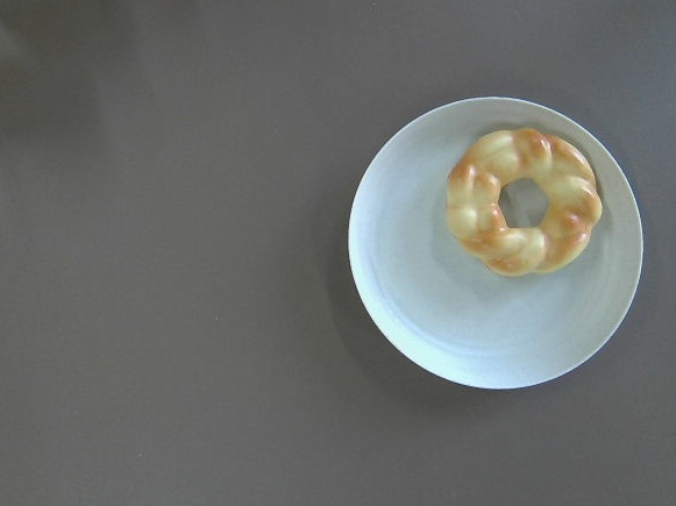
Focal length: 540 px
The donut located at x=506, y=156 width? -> 101 mm.
